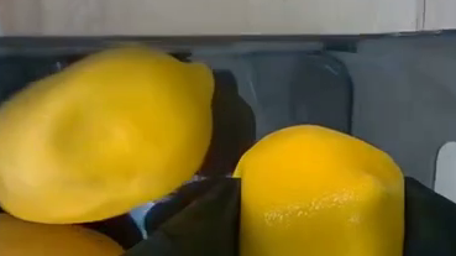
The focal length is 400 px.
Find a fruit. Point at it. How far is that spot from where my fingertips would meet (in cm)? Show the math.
Where the fingertips would meet: at (320, 199), depth ≈ 11.0 cm
Fruit: at (95, 140), depth ≈ 10.6 cm
Forward = object depth − fingertip depth = 10.6 − 11.0 = -0.4 cm
Right of the fingertips ≈ -6.0 cm
Down from the fingertips ≈ -1.6 cm
Straight-line distance = √(forward² + right² + down²) = √((-0.4)² + (-6.0)² + (-1.6)²) = 6.2 cm
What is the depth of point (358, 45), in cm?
19.3
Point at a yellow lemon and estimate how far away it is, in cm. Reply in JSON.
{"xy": [323, 182], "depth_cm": 9.3}
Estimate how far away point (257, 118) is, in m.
0.180
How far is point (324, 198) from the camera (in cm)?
9.1
